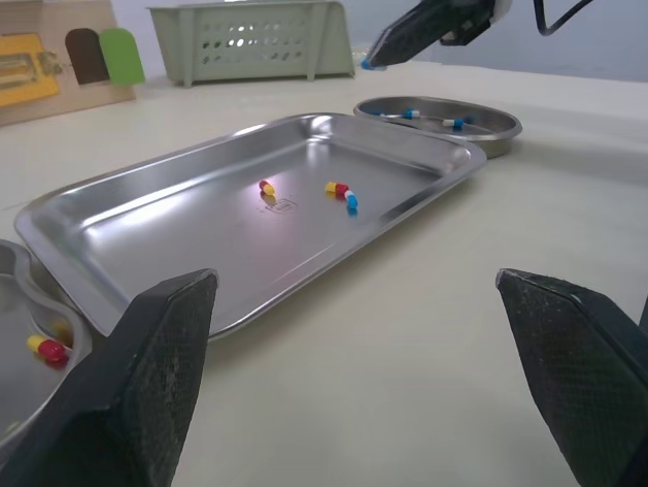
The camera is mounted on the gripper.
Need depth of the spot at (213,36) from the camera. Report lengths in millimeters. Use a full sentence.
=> The z-distance from the camera to the spot at (213,36) is 636 millimeters.
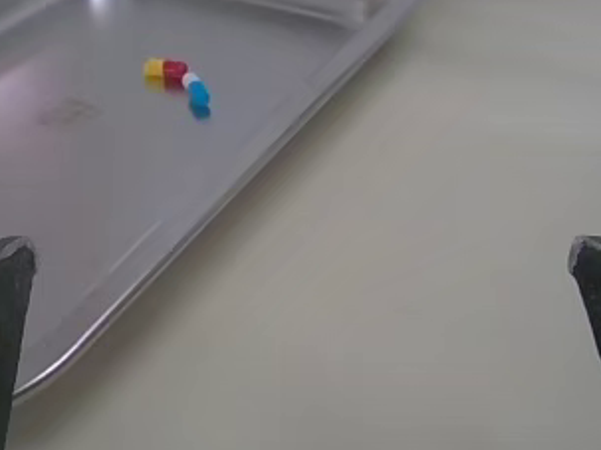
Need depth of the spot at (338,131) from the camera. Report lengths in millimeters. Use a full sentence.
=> The z-distance from the camera to the spot at (338,131) is 286 millimeters.
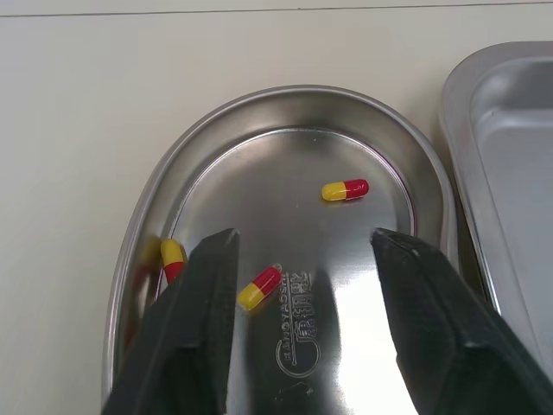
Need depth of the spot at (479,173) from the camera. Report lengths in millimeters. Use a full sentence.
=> The z-distance from the camera to the spot at (479,173) is 131 millimeters.
